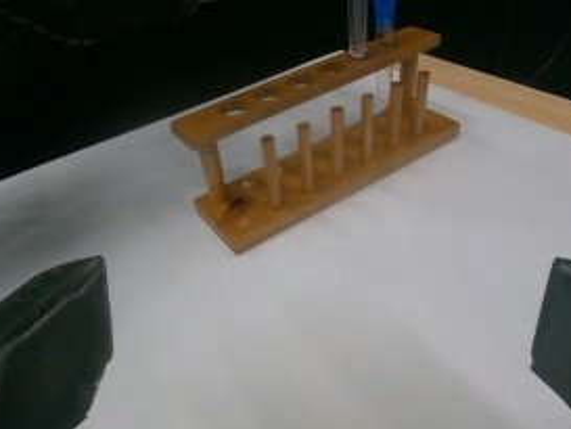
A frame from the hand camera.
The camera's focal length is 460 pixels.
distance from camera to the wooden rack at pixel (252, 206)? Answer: 0.354 m
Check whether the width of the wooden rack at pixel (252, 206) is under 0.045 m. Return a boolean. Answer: false
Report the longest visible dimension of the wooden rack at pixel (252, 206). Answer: 0.195 m
